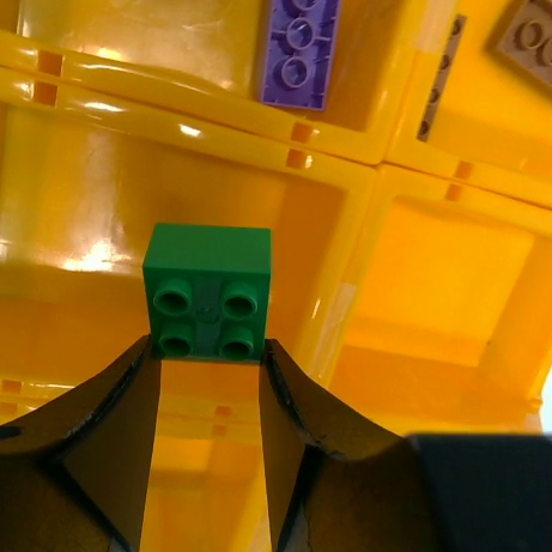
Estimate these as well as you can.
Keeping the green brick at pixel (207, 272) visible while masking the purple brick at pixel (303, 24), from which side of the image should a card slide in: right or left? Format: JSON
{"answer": "right"}
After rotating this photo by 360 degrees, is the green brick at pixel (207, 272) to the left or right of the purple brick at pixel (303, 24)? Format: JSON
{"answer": "left"}
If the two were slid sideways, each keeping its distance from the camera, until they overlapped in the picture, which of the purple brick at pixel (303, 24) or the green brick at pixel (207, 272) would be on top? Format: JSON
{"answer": "the green brick"}
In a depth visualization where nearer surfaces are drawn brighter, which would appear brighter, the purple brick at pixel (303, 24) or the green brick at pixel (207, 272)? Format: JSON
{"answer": "the green brick"}
